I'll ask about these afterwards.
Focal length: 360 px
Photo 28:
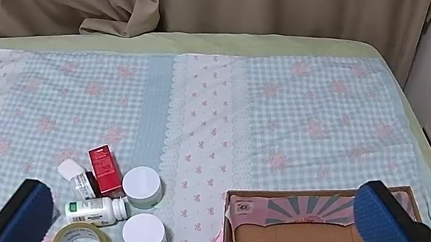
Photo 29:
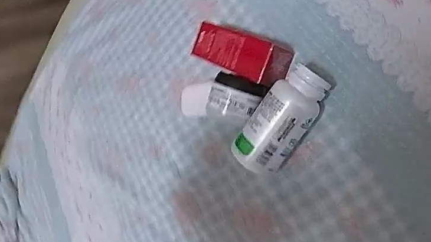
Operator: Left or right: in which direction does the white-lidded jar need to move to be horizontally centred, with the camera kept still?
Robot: Left.
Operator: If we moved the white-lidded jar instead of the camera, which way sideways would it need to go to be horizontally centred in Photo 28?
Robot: Right.
